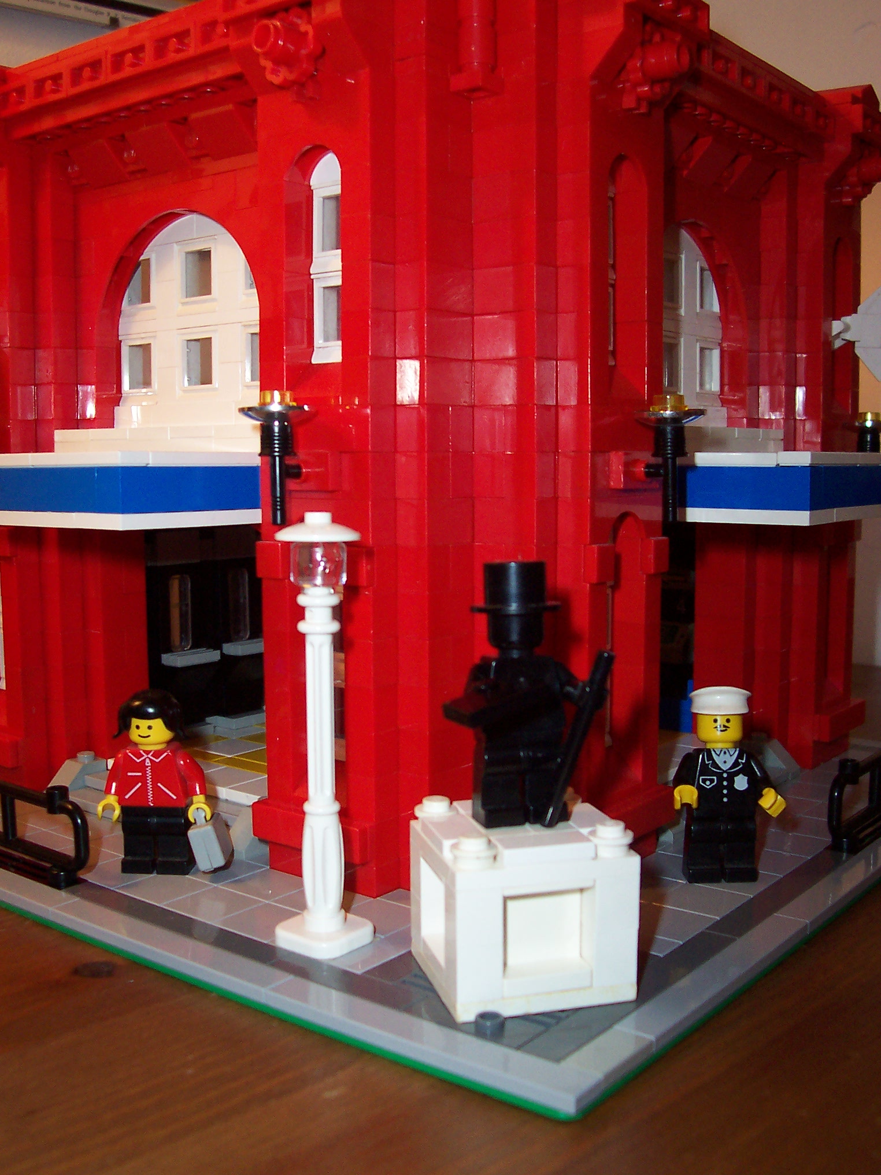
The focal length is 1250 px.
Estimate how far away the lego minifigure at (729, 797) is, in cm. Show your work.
Endpoints: (716, 687), (739, 881)
Real span ≈ 4.3 cm
Apparent span = √((739 - 716)² + (881 - 687)²) = 195 px
Depth = focal length · real span / apparent span = 1250 · 4.3 / 195 = 27.6 cm
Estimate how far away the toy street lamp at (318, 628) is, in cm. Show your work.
Endpoints: (324, 512), (324, 958)
Real span ≈ 8.6 cm
Apparent span = 958 - 512 = 446 px
Depth = focal length · real span / apparent span = 1250 · 8.6 / 446 = 24.1 cm
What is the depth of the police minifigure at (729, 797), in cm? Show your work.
Endpoints: (721, 687), (736, 881)
Real span ≈ 4.3 cm
Apparent span = √((736 - 721)² + (881 - 687)²) = 195 px
Depth = focal length · real span / apparent span = 1250 · 4.3 / 195 = 27.6 cm
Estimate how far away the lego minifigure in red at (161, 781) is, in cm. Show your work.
Endpoints: (167, 692), (127, 873)
Real span ≈ 4.2 cm
Apparent span = √((167 - 127)² + (873 - 692)²) = 185 px
Depth = focal length · real span / apparent span = 1250 · 4.2 / 185 = 28.4 cm
